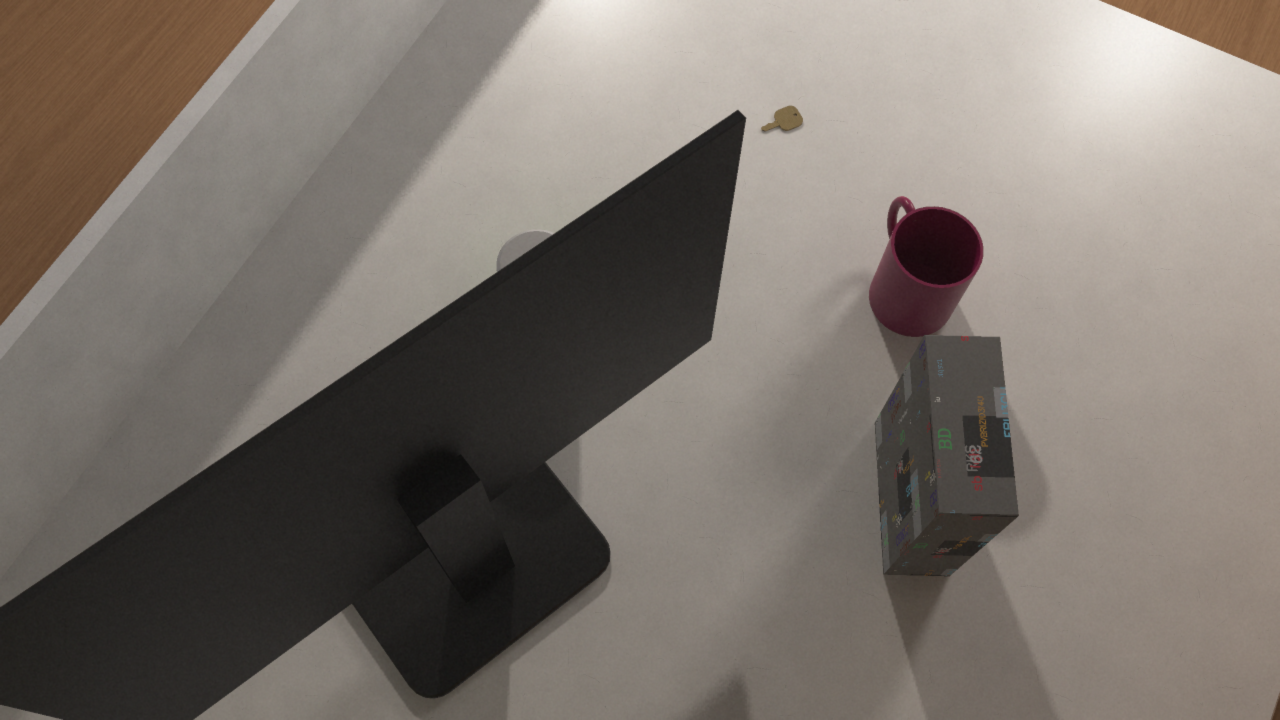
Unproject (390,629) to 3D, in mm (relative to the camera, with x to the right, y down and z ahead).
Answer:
(-226, 244, 1057)

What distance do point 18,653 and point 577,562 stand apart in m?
0.528

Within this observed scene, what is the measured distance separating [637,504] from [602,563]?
0.224 feet

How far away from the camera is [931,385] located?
0.936 metres

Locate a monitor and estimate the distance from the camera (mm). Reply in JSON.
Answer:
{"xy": [387, 459], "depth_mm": 764}

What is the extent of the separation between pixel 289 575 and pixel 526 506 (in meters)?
0.326

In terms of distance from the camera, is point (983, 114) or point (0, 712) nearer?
point (0, 712)

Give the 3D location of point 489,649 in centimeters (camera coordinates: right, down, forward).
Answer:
(-13.5, 26.1, 105.1)

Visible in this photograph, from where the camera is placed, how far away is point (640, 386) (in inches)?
39.47

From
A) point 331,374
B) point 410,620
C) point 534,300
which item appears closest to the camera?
point 534,300

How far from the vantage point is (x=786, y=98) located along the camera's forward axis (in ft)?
4.258

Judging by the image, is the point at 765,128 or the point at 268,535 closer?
the point at 268,535

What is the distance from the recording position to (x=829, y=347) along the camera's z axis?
118.0 centimetres

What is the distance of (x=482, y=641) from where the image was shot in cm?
105.3

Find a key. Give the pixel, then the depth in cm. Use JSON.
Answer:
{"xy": [785, 119], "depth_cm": 128.4}

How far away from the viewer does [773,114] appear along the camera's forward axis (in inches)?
50.77

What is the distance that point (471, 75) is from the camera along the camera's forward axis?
1.307 metres

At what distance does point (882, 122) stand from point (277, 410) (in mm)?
711

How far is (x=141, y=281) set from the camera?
1067mm
